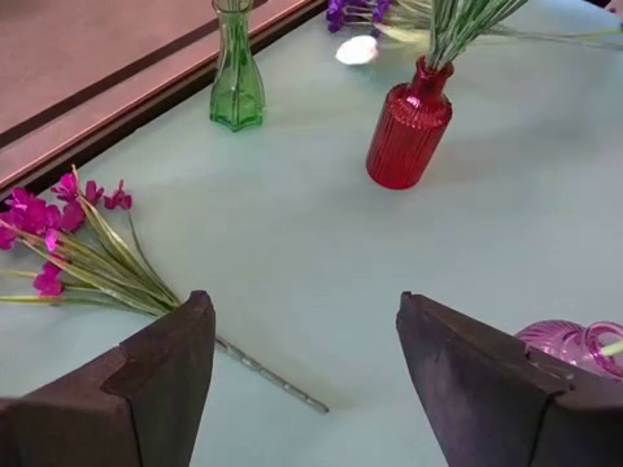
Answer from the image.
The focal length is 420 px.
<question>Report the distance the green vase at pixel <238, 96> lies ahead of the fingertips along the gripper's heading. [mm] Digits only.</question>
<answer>363</answer>
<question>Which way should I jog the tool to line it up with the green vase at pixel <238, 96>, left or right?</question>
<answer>left</answer>
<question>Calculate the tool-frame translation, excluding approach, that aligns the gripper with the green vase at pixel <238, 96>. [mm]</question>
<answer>left: 47, up: 44</answer>
